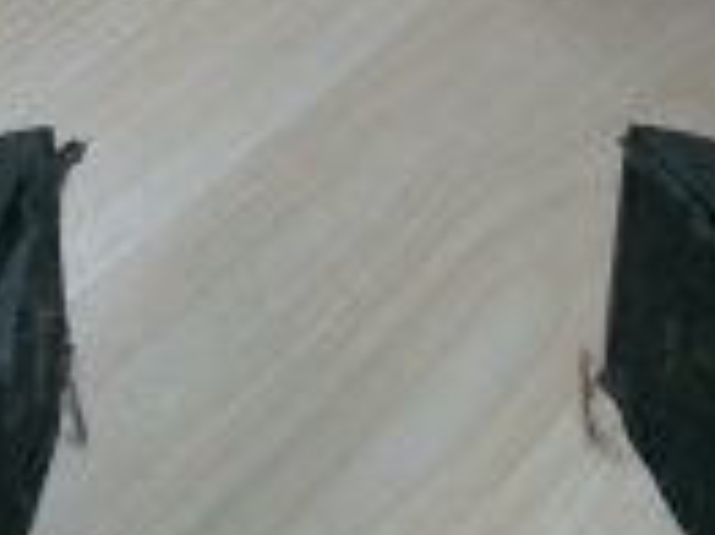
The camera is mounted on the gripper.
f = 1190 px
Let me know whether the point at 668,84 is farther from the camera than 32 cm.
no
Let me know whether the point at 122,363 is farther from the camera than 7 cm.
yes
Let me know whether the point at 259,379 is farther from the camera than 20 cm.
no
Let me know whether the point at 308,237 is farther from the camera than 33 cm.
no
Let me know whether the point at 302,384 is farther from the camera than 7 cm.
yes
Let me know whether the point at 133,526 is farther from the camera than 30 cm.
no
